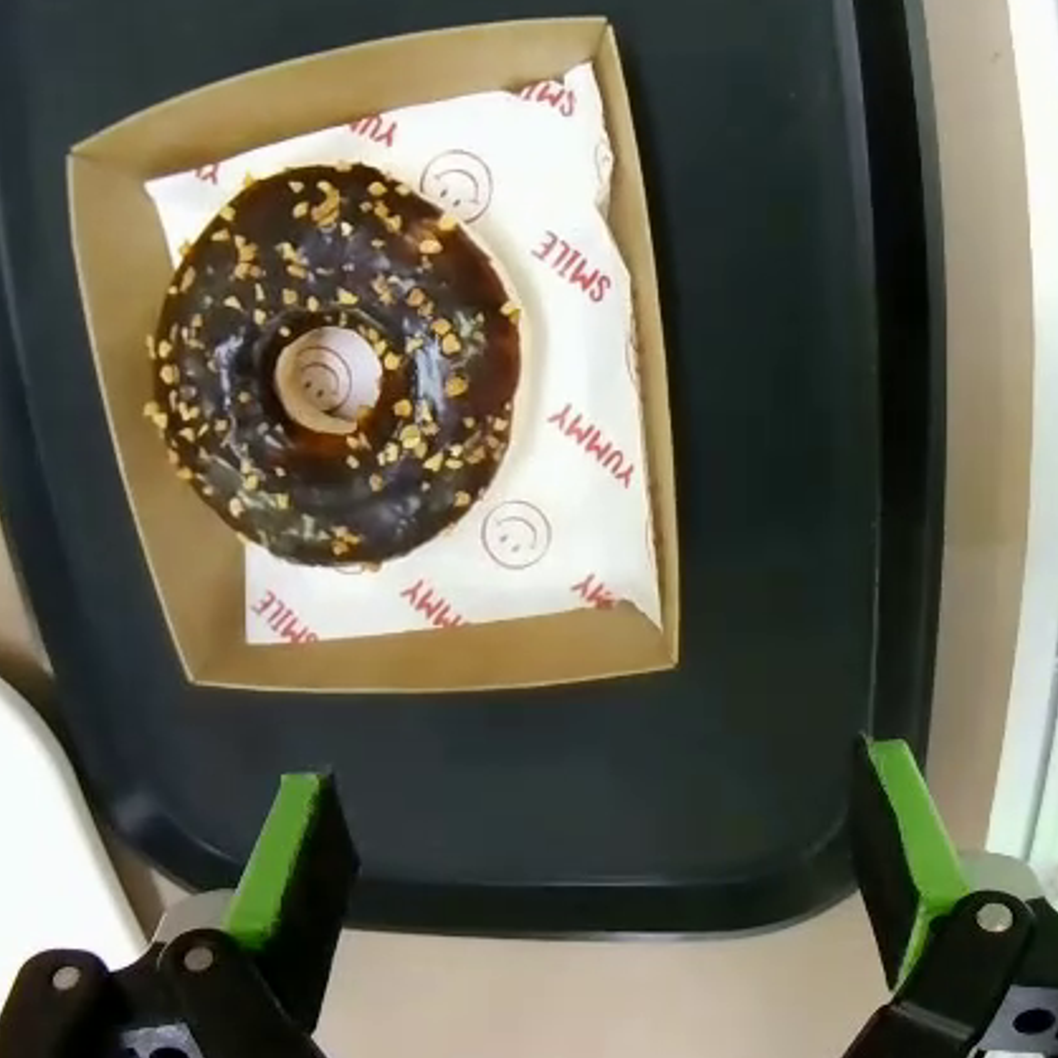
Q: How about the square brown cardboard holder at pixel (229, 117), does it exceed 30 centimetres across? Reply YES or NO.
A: NO.
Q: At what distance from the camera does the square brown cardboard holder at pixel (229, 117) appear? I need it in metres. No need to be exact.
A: 0.20 metres.
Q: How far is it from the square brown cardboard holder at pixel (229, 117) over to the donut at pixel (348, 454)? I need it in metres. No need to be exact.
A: 0.09 metres.
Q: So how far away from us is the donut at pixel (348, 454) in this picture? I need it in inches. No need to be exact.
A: 8 inches.
